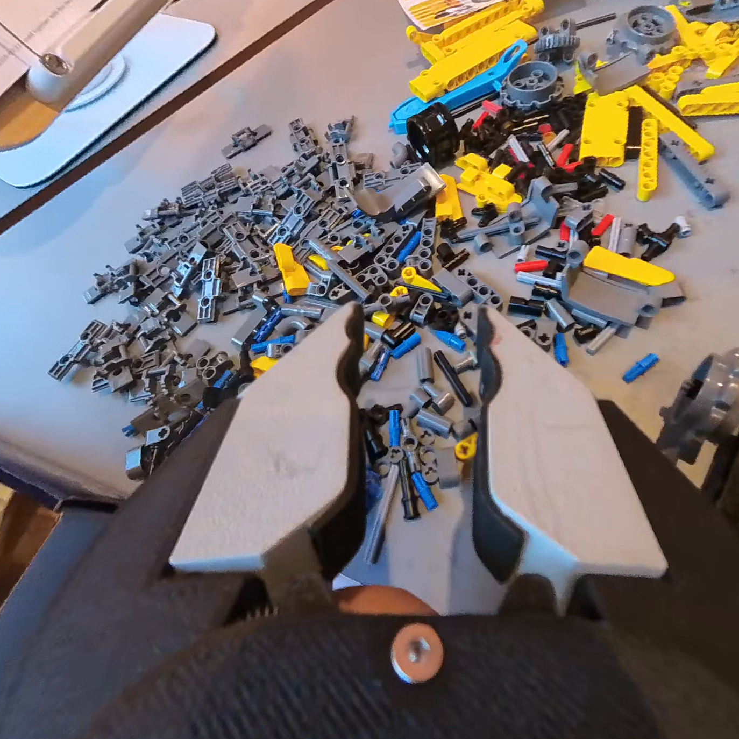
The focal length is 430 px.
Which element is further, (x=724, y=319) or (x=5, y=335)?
(x=5, y=335)

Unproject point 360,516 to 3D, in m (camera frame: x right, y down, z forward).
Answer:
(-0.001, 0.026, 0.078)

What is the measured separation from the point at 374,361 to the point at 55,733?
164 mm

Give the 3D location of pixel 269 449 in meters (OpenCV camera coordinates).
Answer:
(-0.017, 0.015, 0.085)

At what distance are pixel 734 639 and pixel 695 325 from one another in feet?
0.559

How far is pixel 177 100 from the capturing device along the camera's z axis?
1.243 feet

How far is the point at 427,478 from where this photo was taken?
0.598ft

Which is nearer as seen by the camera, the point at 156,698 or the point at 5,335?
the point at 156,698

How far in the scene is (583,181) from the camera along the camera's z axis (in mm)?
216

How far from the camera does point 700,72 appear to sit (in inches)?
9.21

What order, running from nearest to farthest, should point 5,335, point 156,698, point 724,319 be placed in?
point 156,698 < point 724,319 < point 5,335

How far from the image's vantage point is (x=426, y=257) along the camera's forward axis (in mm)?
226

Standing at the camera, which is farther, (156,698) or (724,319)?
(724,319)

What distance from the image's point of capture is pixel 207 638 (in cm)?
5.9

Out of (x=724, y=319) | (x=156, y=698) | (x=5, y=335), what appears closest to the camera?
(x=156, y=698)

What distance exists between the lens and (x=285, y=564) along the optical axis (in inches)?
2.66

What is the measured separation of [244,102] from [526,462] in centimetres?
37.9

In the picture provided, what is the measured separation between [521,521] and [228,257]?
0.819 ft

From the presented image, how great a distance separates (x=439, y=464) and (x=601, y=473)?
0.109m

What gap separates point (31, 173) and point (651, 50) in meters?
0.459

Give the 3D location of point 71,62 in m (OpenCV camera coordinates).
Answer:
(-0.177, -0.188, 0.282)

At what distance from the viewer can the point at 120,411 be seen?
0.818 feet

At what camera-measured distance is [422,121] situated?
241 mm
